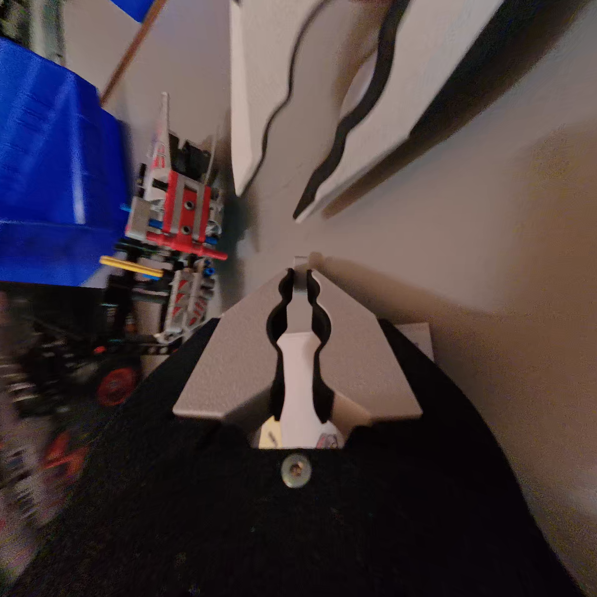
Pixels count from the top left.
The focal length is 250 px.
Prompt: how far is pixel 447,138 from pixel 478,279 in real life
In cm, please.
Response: 7.2

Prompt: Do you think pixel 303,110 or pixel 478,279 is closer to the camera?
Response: pixel 478,279

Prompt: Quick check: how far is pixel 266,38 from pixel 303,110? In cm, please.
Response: 10.6

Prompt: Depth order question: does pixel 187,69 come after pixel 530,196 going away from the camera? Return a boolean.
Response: True

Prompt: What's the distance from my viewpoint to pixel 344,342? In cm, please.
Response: 8.6

